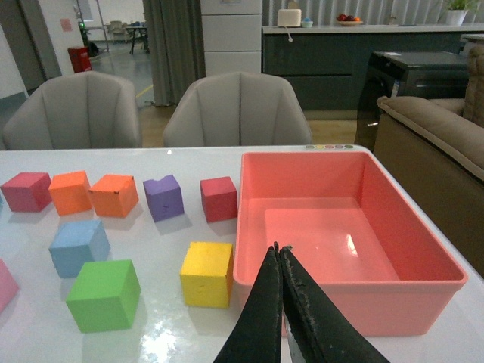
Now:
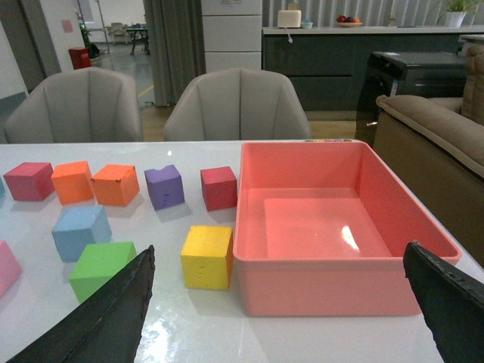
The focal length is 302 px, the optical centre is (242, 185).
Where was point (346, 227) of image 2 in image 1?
[349, 239]
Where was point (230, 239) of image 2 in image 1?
[230, 257]
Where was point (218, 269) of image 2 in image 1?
[218, 288]
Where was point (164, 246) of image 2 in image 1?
[163, 261]
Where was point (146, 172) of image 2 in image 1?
[145, 182]
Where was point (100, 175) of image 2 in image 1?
[98, 186]
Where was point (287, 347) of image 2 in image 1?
out of view
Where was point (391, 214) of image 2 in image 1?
[394, 228]
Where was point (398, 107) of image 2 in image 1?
[400, 109]
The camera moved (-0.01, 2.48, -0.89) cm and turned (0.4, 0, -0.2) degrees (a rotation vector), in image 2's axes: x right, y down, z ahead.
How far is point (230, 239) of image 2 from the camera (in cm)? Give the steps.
Match in image 1: (230, 257)
Lens distortion: small
Corrected for the turn = (230, 257) rotated by (-0.4, 0, 0.2) degrees = (230, 259)
Parallax in y = 259 − 239 = 20 px
Pixels from centre = 259 − 185 = 74 px
Depth = (focal length × move down − pixels from centre × move ahead) ÷ parallax = (302 × 2.48 − 74 × (-0.89)) ÷ 20 = (748.96 − (-65.86)) ÷ 20 = 814.82 ÷ 20 = 40.7 cm
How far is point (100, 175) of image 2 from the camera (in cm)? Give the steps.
Match in image 1: (98, 186)
Lens distortion: small
Corrected for the turn = (98, 186) rotated by (-0.4, 0, 0.2) degrees = (98, 188)
Parallax in y = 188 − 175 = 13 px
Pixels from centre = 188 − 185 = 3 px
Depth = (focal length × move down − pixels from centre × move ahead) ÷ parallax = (302 × 2.48 − 3 × (-0.89)) ÷ 13 = (748.96 − (-2.67)) ÷ 13 = 751.63 ÷ 13 = 57.8 cm
